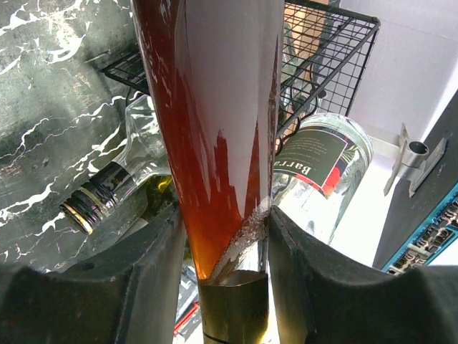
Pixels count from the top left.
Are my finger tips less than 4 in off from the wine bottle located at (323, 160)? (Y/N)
N.
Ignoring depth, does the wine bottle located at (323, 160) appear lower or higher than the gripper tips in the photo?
Higher.
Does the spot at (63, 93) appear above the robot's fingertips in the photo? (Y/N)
Y.
